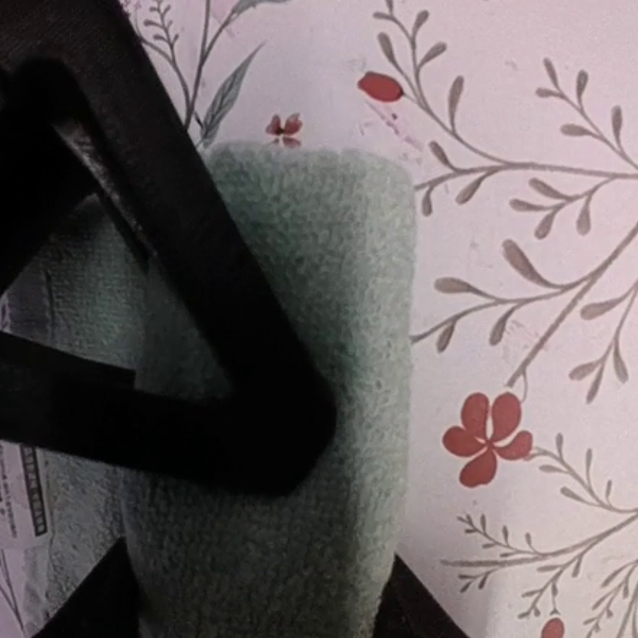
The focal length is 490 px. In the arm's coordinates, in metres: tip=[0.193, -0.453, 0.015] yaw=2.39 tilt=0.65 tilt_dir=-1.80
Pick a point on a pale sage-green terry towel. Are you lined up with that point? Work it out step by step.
Pale sage-green terry towel: pixel (252, 582)
Going straight down, the gripper lands at: (251, 560)
Gap right in the picture: about 0.006 m
Gap up in the picture: about 0.001 m
Picture right, in the arm's axes = (cos(yaw), sin(yaw)) = (cos(2.39), sin(2.39)) = (-0.731, 0.683)
Picture up, in the arm's axes = (-sin(yaw), cos(yaw)) = (-0.683, -0.731)
Move = gap right * picture right + gap up * picture up = 0.006 * (-0.731, 0.683) + 0.001 * (-0.683, -0.731) = (-0.005, 0.003) m
Goal = tip + move = (0.193, -0.453) + (-0.005, 0.003) = (0.188, -0.450) m
Length of the move = sqrt((-0.005)^2 + 0.003^2) = 0.006 m
Lined up (within 0.02 m)? 0.006 < 0.02, so yes
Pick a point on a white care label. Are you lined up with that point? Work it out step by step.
White care label: pixel (20, 520)
Going straight down, the gripper lands at: (251, 560)
Gap right in the picture: about -0.080 m
Gap up in the picture: about -0.008 m, ignoring height (the point only appears above the landing spot because of the viewpoint)
Picture right, in the arm's axes = (cos(yaw), sin(yaw)) = (cos(2.39), sin(2.39)) = (-0.731, 0.683)
Picture up, in the arm's axes = (-sin(yaw), cos(yaw)) = (-0.683, -0.731)
Move = gap right * picture right + gap up * picture up = -0.080 * (-0.731, 0.683) + (-0.008) * (-0.683, -0.731) = (0.064, -0.049) m
Goal = tip + move = (0.193, -0.453) + (0.064, -0.049) = (0.257, -0.502) m
Length of the move = sqrt(0.064^2 + (-0.049)^2) = 0.081 m
Lined up (within 0.02 m)? 0.081 >= 0.02, so no
